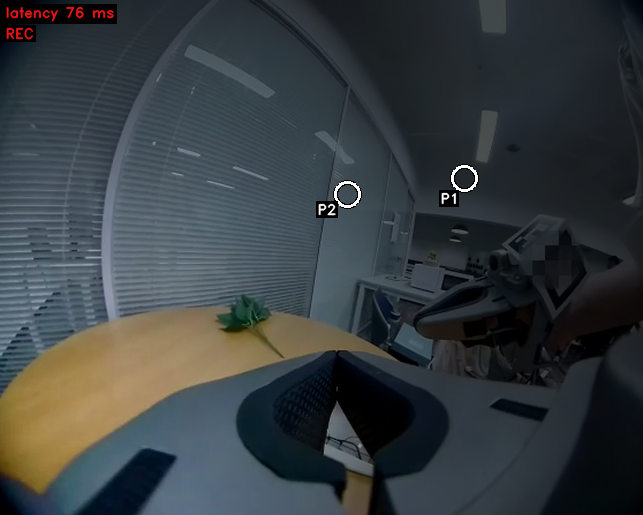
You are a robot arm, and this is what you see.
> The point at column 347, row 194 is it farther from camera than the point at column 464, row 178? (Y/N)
N
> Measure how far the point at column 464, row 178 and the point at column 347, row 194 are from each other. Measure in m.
4.05
